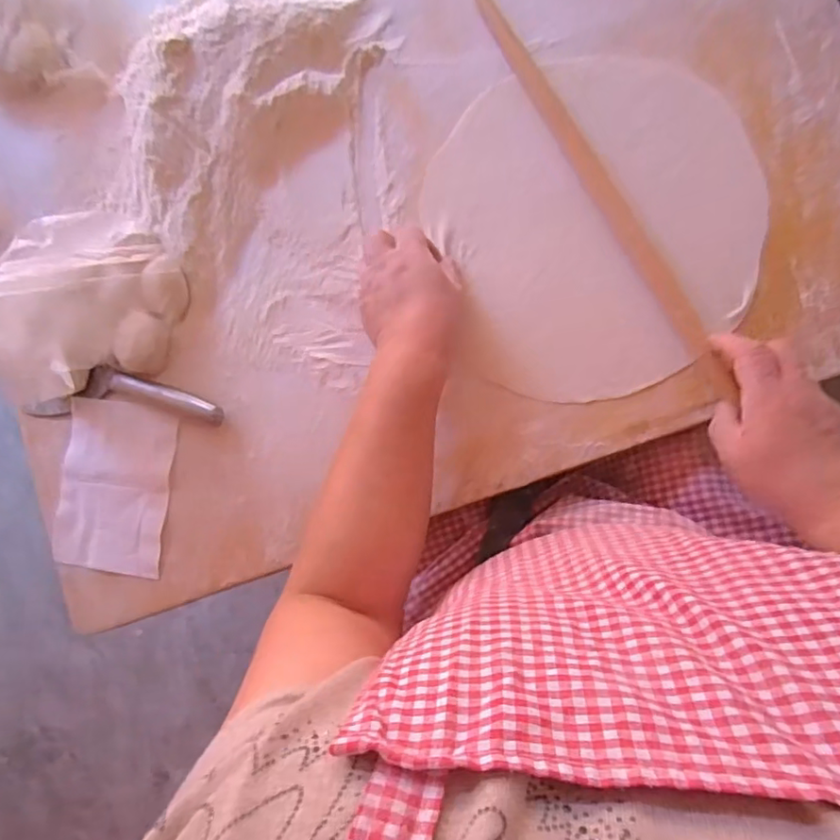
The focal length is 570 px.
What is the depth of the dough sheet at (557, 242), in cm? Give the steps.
Edges: (418, 216), (769, 216)
Real size ≈ 27.1 cm
Size in the image = 769 − 418 = 351 px
Depth = focal length × real size / size in the image = 570 × 27.1 / 351 = 44.0 cm
